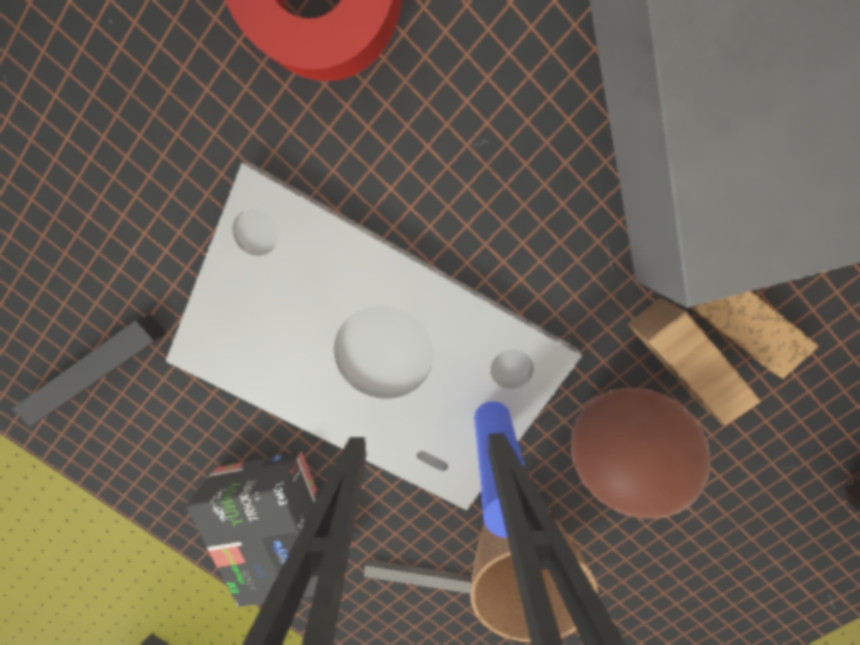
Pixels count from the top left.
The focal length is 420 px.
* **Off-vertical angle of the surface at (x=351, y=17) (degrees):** 90
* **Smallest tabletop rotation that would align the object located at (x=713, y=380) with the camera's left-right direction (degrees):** 46
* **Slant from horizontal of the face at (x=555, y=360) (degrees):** 0
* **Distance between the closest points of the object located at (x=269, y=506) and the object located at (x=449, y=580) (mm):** 18
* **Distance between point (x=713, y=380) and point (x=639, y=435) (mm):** 48
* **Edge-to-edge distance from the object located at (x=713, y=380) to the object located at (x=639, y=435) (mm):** 8
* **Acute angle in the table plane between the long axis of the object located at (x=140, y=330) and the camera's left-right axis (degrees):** 33
